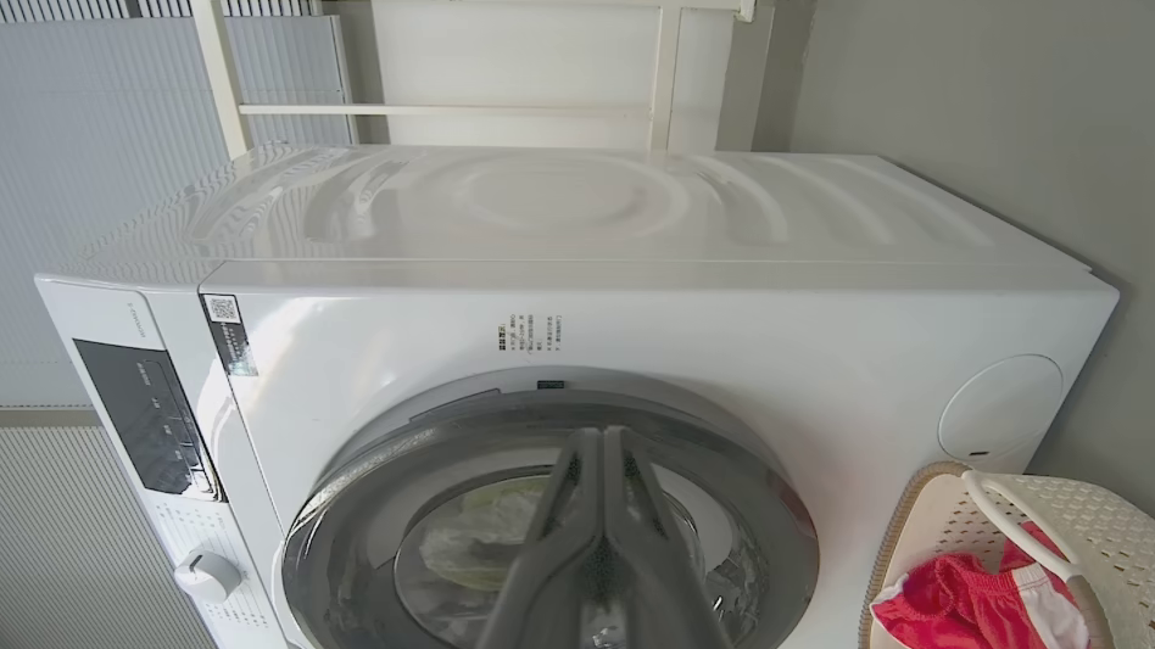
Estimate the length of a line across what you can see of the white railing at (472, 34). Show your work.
Physical size ~ 86.5 cm
Edge pixels: (197, 34), (679, 34)
Apparent size = 679 - 197 = 482 px
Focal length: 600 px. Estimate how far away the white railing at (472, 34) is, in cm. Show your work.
Depth = focal length * physical size / apparent size = 600 * 86.5 / 482 = 107.7 cm
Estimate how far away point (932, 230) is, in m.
0.548
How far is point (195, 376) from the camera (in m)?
0.469
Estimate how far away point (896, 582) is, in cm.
57.7
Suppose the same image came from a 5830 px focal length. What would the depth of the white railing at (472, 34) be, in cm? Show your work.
Depth = focal length * physical size / apparent size = 5830 * 86.5 / 482 = 1046.3 cm
